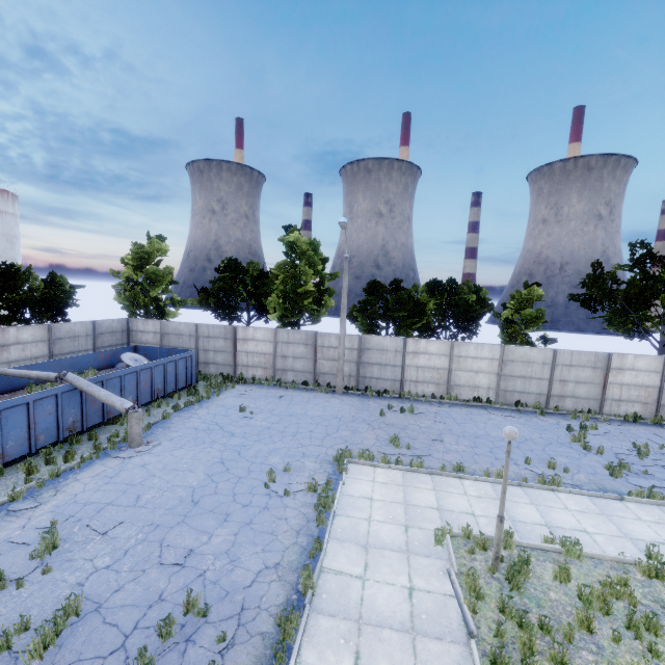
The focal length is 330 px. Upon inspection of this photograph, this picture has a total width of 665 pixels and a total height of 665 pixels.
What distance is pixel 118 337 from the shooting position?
78.3 ft

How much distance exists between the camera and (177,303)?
2655 cm

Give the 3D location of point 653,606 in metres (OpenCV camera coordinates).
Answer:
(6.81, 5.82, 7.07)

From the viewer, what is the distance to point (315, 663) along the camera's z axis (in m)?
5.63

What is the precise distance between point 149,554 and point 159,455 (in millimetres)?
5035

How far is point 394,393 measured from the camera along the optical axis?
21.0 metres

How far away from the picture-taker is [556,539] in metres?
8.55

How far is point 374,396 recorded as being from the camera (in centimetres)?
2098

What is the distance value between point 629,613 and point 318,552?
6402 mm

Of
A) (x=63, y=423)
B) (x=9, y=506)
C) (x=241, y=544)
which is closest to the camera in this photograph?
(x=241, y=544)

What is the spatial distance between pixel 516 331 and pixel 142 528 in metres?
24.3

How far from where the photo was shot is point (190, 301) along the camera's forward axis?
28.0 m

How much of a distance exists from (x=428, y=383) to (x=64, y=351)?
22355 millimetres

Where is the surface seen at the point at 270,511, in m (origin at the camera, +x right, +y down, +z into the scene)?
(-1.76, 5.10, 9.46)

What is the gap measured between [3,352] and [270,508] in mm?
16938

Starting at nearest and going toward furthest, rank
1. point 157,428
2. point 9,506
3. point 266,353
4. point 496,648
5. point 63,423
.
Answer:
point 496,648 < point 9,506 < point 63,423 < point 157,428 < point 266,353

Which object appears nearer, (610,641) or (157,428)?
(610,641)

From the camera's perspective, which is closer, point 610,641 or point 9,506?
point 610,641

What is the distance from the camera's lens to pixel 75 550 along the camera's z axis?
25.4 ft

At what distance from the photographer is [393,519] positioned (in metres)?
9.42

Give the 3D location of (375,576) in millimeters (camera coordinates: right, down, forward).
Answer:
(968, 5467, 7461)

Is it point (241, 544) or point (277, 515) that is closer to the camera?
point (241, 544)

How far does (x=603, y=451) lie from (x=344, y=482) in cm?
1158
